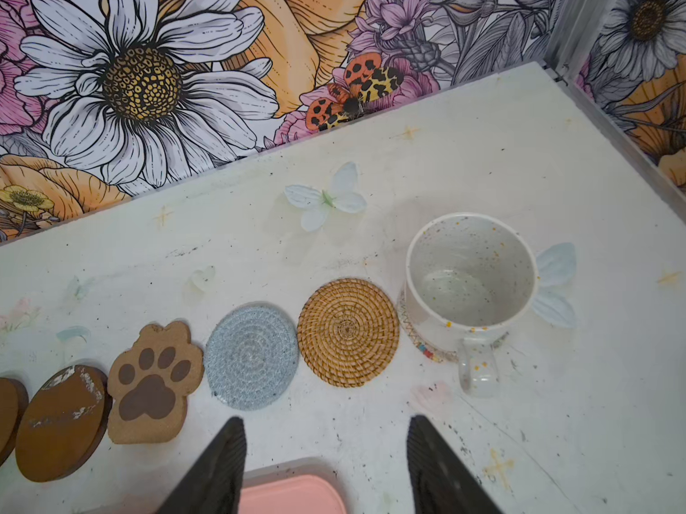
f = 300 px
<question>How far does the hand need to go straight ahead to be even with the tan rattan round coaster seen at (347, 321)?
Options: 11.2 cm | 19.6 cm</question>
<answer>19.6 cm</answer>
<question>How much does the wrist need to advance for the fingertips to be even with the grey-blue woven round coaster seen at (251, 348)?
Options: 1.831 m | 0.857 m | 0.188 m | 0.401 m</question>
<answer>0.188 m</answer>
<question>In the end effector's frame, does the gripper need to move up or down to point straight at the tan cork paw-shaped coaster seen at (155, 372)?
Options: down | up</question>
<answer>down</answer>
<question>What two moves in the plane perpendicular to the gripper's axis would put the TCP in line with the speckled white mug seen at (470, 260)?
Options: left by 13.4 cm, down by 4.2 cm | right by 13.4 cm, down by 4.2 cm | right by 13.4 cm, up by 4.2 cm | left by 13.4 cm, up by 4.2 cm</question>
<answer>right by 13.4 cm, down by 4.2 cm</answer>
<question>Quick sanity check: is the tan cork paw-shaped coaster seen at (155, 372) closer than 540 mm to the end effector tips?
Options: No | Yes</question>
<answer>Yes</answer>
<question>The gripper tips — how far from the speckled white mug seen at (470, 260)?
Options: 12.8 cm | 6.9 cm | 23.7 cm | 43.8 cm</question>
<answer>23.7 cm</answer>
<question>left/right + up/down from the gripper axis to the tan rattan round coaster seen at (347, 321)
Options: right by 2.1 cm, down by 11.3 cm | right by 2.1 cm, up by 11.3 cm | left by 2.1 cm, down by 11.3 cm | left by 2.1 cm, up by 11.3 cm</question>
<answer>right by 2.1 cm, down by 11.3 cm</answer>
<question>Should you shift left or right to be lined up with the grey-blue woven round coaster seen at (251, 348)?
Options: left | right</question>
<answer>left</answer>
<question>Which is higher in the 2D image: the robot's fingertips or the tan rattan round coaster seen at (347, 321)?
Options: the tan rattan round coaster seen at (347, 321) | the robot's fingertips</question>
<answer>the tan rattan round coaster seen at (347, 321)</answer>
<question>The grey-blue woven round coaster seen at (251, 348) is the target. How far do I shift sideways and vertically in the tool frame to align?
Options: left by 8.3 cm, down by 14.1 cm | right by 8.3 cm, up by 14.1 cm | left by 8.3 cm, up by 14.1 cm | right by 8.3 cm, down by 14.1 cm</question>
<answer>left by 8.3 cm, down by 14.1 cm</answer>
